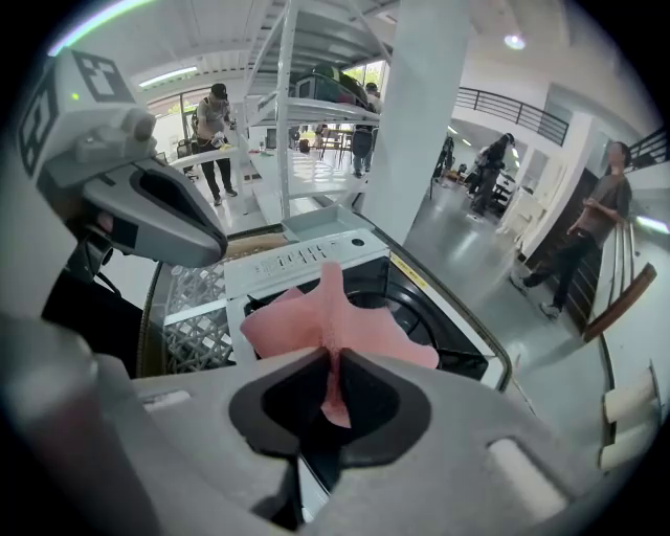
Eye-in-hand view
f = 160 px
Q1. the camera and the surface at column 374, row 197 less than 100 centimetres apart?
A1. Yes

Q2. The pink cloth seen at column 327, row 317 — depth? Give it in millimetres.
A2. About 115 millimetres

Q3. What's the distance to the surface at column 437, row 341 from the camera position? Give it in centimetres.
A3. About 15.2 centimetres

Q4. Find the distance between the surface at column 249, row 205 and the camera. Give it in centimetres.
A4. About 188.7 centimetres

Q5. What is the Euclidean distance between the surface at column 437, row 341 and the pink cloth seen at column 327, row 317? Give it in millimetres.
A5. About 134 millimetres

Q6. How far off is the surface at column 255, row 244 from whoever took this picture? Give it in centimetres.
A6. About 28.2 centimetres

